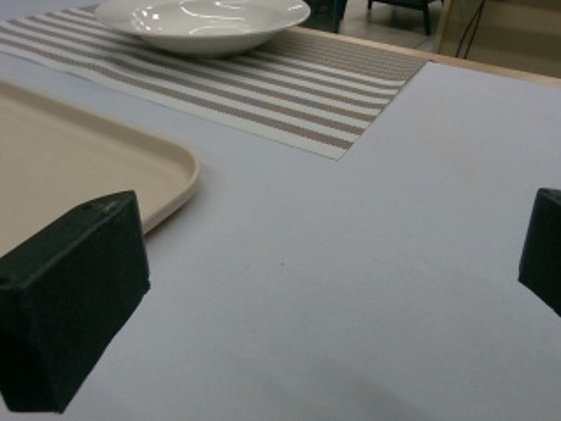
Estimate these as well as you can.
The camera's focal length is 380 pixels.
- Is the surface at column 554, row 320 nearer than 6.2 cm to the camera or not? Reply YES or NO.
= NO
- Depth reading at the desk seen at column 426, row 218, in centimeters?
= 20.0
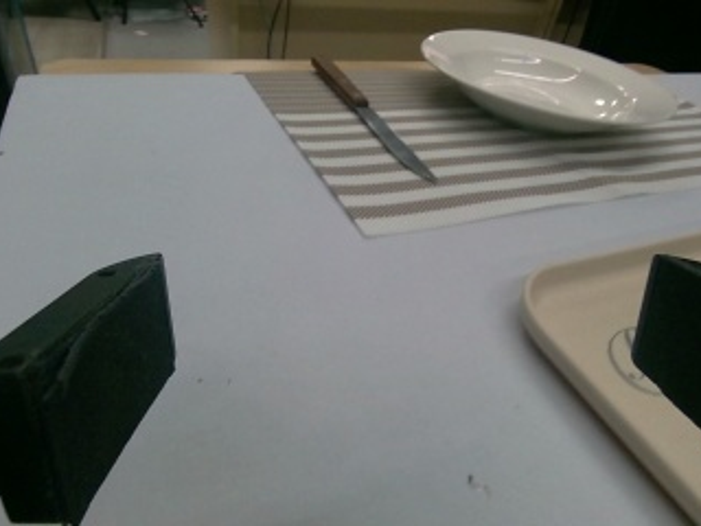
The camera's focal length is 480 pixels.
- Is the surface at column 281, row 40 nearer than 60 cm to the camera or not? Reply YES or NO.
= NO
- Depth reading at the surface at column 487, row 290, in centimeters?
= 22.1
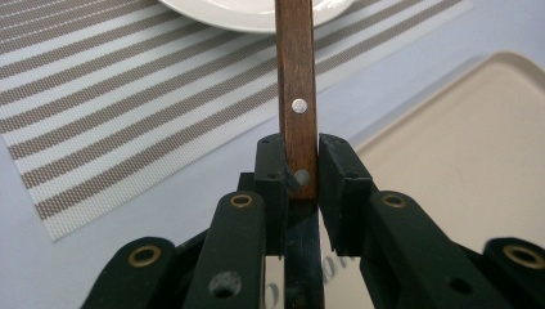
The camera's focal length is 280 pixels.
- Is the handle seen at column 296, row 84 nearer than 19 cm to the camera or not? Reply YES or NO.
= YES
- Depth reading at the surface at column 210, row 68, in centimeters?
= 22.6
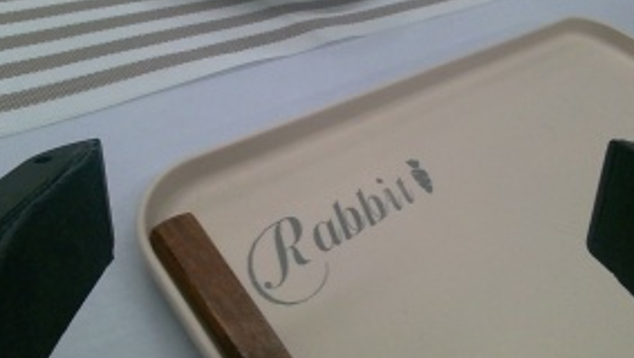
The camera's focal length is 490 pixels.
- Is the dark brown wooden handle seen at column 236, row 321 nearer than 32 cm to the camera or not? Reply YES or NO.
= YES
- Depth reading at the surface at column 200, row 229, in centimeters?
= 16.4
